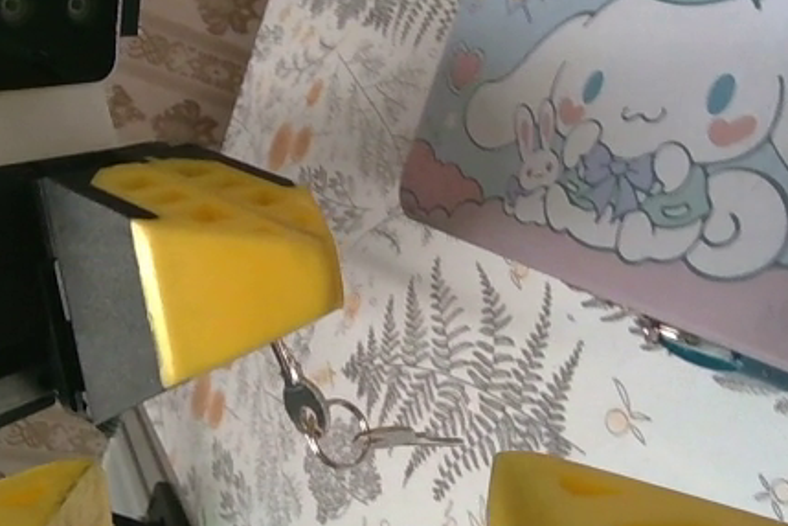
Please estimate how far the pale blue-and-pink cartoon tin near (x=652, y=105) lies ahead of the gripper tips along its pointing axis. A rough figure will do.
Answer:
That'd be 8 centimetres.
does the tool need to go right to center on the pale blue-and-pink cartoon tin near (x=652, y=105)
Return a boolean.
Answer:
true
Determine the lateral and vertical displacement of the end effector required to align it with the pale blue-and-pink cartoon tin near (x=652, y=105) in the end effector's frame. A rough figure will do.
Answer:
Move 8 centimetres right and 3 centimetres up.
